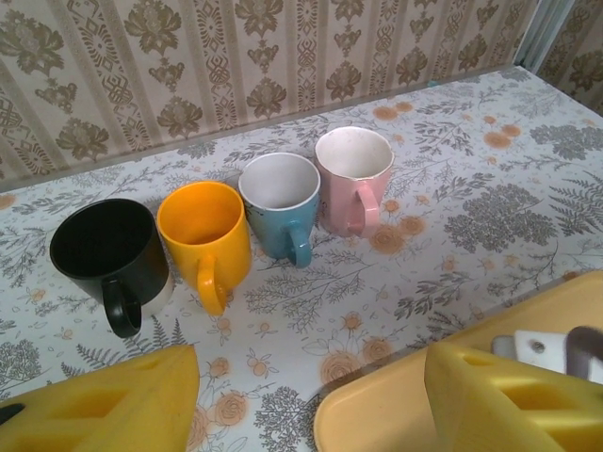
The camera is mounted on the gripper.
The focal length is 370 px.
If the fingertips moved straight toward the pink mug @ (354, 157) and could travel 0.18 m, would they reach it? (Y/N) N.
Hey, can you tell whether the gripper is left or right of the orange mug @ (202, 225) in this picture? right
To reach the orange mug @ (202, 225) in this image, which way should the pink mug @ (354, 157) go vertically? down
